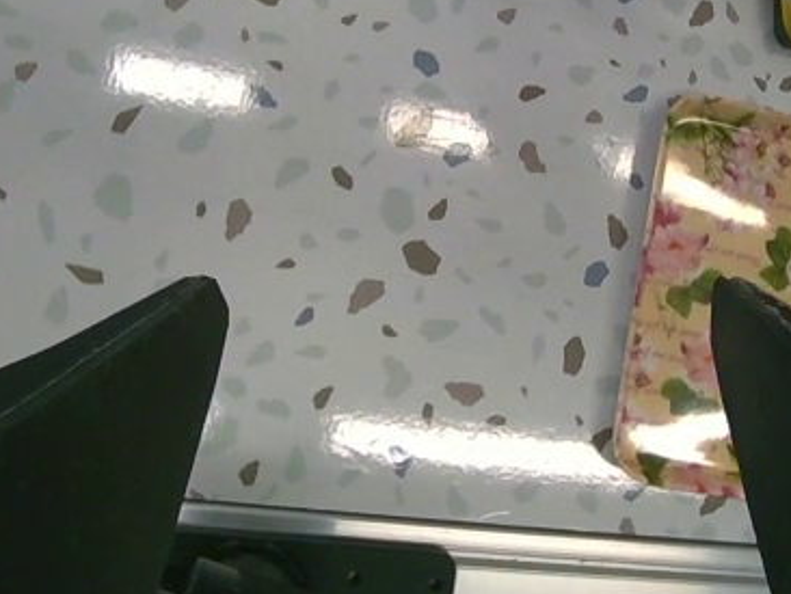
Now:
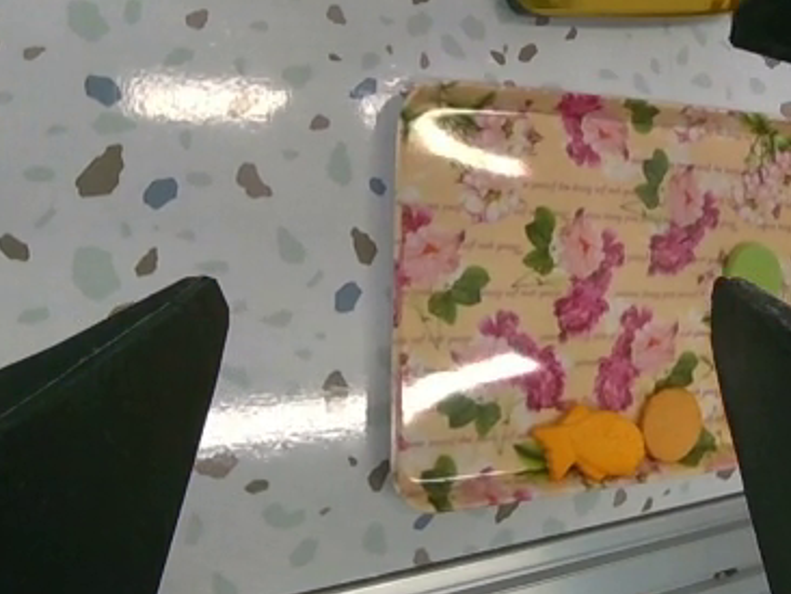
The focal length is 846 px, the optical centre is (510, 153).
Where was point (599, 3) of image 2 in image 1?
out of view
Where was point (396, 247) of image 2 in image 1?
[646, 237]
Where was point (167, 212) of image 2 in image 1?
[460, 171]
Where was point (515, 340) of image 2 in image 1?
hidden
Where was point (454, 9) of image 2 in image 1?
[725, 35]
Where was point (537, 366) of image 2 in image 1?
hidden
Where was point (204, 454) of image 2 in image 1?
[458, 382]
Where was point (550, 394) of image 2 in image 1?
hidden
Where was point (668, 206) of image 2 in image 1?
out of view
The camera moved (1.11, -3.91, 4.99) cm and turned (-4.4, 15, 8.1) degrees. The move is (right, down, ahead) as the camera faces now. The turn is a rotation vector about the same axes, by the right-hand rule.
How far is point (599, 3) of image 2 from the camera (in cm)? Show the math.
Same point in image 1: out of view, so can't triangulate
Estimated depth ≈ 50.0 cm
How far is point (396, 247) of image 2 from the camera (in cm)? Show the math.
Same point in image 1: (646, 237)
Lens distortion: small
Corrected for the turn = (646, 237) rotated by (4.4, -15, -8.1) degrees = (429, 167)
Parallax in y = 167 − 247 = -80 px
Pixels from centre = 167 − 153 = 14 px
Depth = (focal length × move down − pixels from centre × move ahead) ÷ parallax = (846 × (-3.91) − 14 × 4.99) ÷ (-80) = (-3307.86 − 69.86) ÷ (-80) = -3377.72 ÷ (-80) = 42.2 cm
